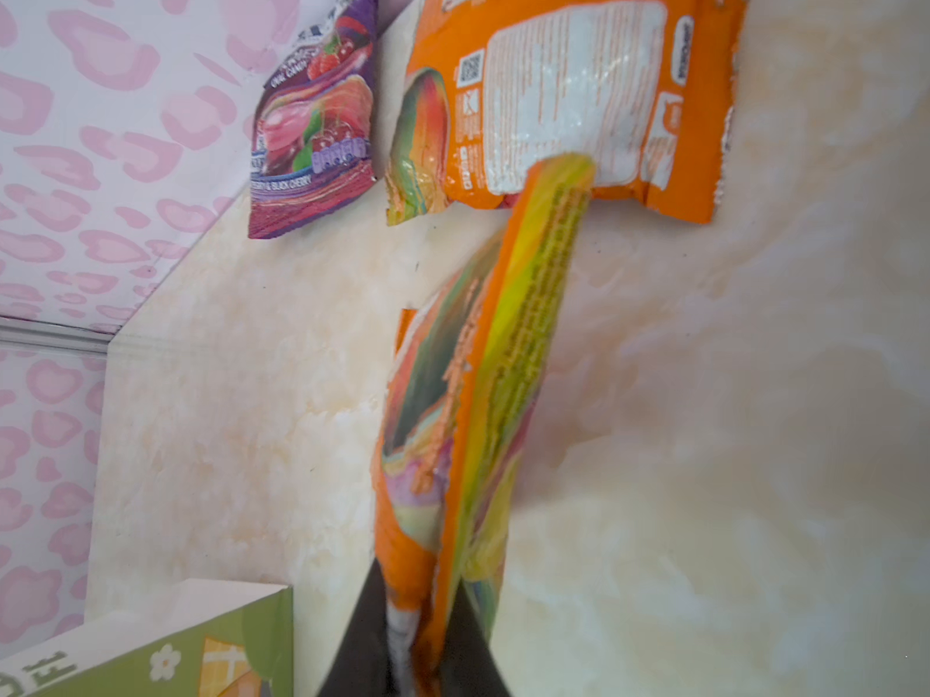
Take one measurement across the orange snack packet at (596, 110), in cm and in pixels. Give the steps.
Real span ≈ 13.0 cm
Endpoints: (401, 110), (731, 110)
Span in the image = 731 − 401 = 330 px
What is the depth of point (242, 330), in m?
0.351
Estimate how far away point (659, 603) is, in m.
0.130
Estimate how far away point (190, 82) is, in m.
0.325
